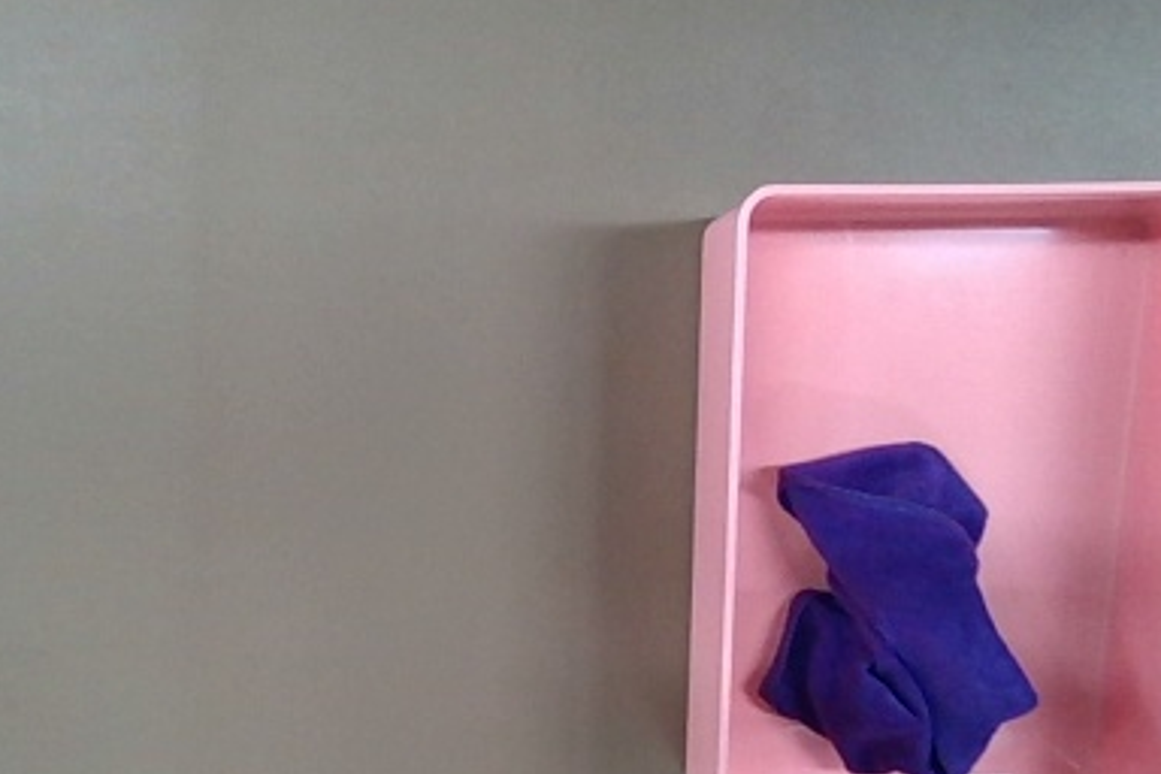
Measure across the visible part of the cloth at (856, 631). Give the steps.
True span ~ 10.4 cm
Endpoints: (774, 655), (981, 597)
Span in pixels = sqrt((981 - 774)**2 + (655 - 597)**2) = 215 px
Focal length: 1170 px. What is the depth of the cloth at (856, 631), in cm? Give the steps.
Distance = focal length * true span / span in pixels = 1170 * 10.4 / 215 = 56.6 cm
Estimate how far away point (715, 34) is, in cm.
54.9
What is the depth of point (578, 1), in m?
0.546
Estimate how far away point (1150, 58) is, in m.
0.551
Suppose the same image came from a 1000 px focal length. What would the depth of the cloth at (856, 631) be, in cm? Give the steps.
Distance = focal length * true span / span in pixels = 1000 * 10.4 / 215 = 48.4 cm
